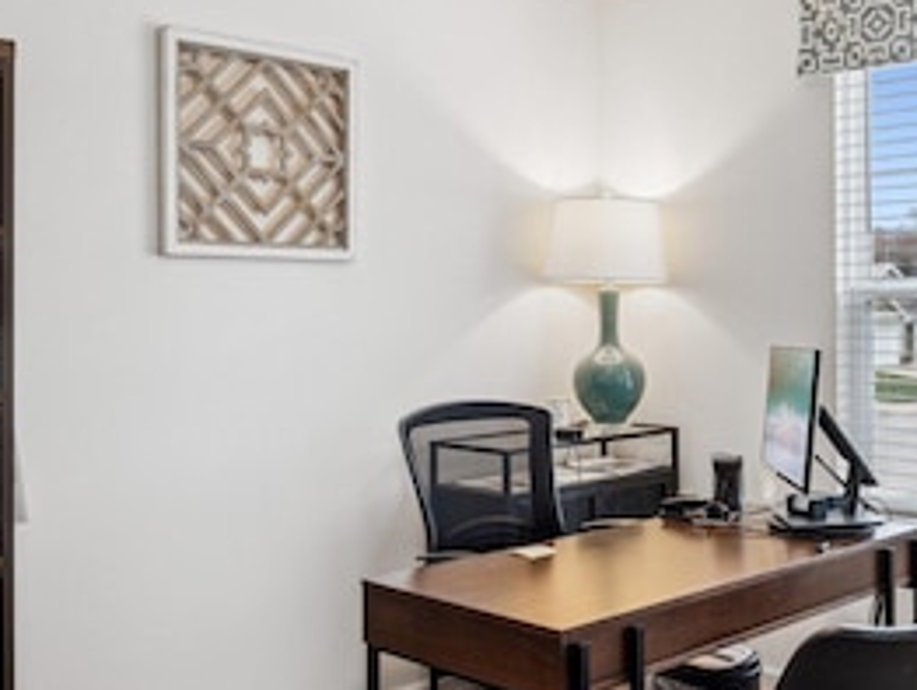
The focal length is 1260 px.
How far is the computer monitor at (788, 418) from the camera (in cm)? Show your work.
Opposite edges: (797, 346), (787, 487)
True size ≈ 33.0 cm
Size in pixels = sqrt((797 - 787)^2 + (487 - 346)^2) = 141 px
Depth = focal length * true size / size in pixels = 1260 * 33.0 / 141 = 294.9 cm
